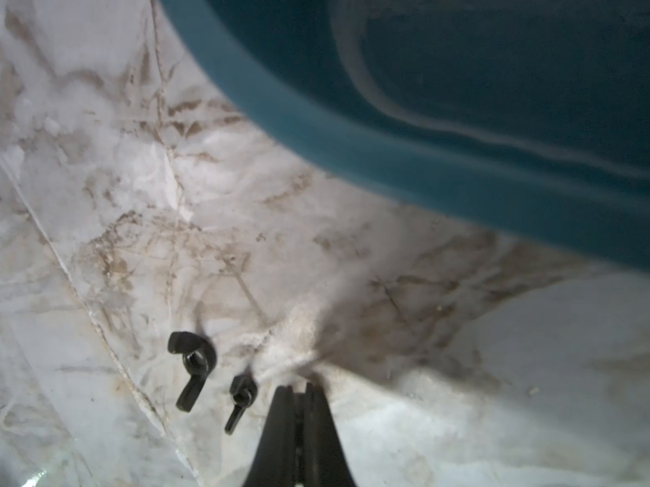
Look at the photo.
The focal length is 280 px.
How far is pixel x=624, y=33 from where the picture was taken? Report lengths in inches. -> Roughly 2.8 inches.
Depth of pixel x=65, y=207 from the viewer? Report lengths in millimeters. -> Roughly 132 millimeters.
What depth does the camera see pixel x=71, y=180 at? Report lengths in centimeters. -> Roughly 12.7 centimeters.
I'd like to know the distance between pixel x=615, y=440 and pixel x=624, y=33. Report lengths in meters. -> Roughly 0.102 meters.
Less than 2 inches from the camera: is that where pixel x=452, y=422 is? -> Nope.
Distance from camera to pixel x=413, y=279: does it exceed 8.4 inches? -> Nope.
